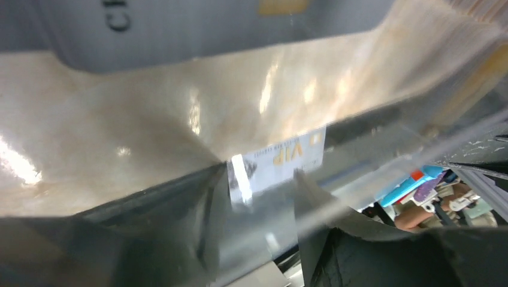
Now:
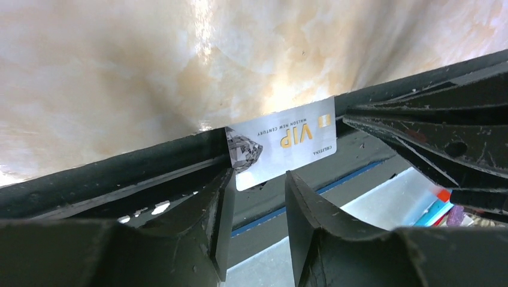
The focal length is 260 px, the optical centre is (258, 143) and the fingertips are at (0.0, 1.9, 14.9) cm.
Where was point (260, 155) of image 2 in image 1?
[254, 172]
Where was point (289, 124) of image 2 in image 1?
[283, 144]
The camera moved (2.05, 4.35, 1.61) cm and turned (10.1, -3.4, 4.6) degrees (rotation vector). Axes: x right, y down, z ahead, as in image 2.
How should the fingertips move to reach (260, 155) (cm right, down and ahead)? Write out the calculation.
Match in image 1: (254, 172)
Lens distortion: small
With the camera's turn undone = (254, 172) rotated by (-10.1, 3.4, -4.6) degrees = (274, 219)
Shift in y = 219 − 155 = 64 px
Pixels from centre = 219 − 143 = 76 px
Depth = (focal length × move down − pixels from centre × move ahead) ÷ shift = (260 × 4.35 − 76 × 1.61) ÷ 64 = (1131 − 122.36) ÷ 64 = 1008.64 ÷ 64 = 15.8 cm
Right of the camera = (x − centre x) × depth ÷ focal length = (260 − 258) × 15.8 ÷ 260 = 0.1 cm
Down from the camera = (y − centre y) × depth ÷ focal length = (155 − 143) × 15.8 ÷ 260 = 0.7 cm
From the fingertips = (right, down, depth) − fingertips = (0.1, 0.7, 15.8) − (0.0, 1.9, 14.9) = (0.1, -1.2, 0.9) cm
If I closed now, would that point be between the fingertips? maybe
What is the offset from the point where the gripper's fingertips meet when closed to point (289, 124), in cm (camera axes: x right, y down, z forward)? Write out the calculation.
Match in image 1: (283, 144)
Lens distortion: small
With the camera's turn undone = (283, 144) rotated by (-10.1, 3.4, -4.6) degrees = (301, 188)
Shift in y = 188 − 124 = 64 px
Pixels from centre = 188 − 143 = 45 px
Depth = (focal length × move down − pixels from centre × move ahead) ÷ shift = (260 × 4.35 − 45 × 1.61) ÷ 64 = (1131 − 72.45) ÷ 64 = 1058.55 ÷ 64 = 16.5 cm
Right of the camera = (x − centre x) × depth ÷ focal length = (289 − 258) × 16.5 ÷ 260 = 2.0 cm
Down from the camera = (y − centre y) × depth ÷ focal length = (124 − 143) × 16.5 ÷ 260 = -1.2 cm
From the fingertips = (right, down, depth) − fingertips = (2.0, -1.2, 16.5) − (0.0, 1.9, 14.9) = (2.0, -3.1, 1.6) cm
If I closed now, would that point be between the fingertips? no
